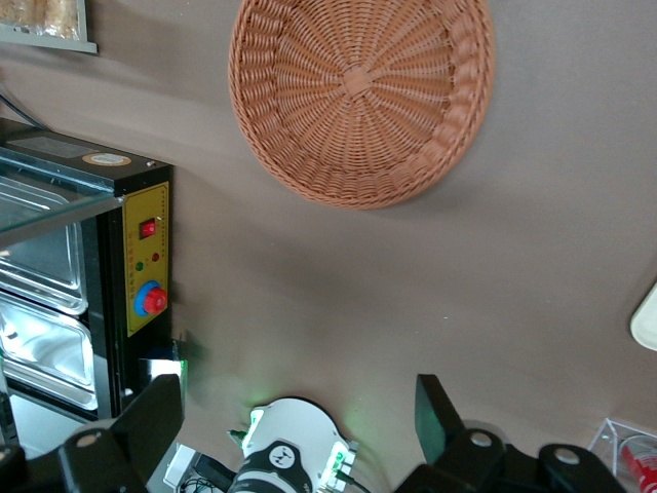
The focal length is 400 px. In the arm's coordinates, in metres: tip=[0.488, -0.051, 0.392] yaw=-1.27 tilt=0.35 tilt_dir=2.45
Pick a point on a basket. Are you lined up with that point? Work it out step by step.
Basket: pixel (361, 98)
Going straight down, the gripper lands at: (404, 198)
Gap right in the picture ≈ -0.063 m
Gap up in the picture ≈ 0.112 m
Picture right, in the arm's axes = (cos(yaw), sin(yaw)) = (cos(-1.27), sin(-1.27)) = (0.296, -0.955)
Picture up, in the arm's axes = (-sin(yaw), cos(yaw)) = (0.955, 0.296)
Move = gap right × picture right + gap up × picture up = -0.063 × (0.296, -0.955) + 0.112 × (0.955, 0.296) = (0.088, 0.093) m
Target = tip + move = (0.488, -0.051) + (0.088, 0.093) = (0.576, 0.042) m
Length of the move = √(0.088² + 0.093²) = 0.128 m
Lined up (within 0.02 m)? 0.128 ≥ 0.02, so no
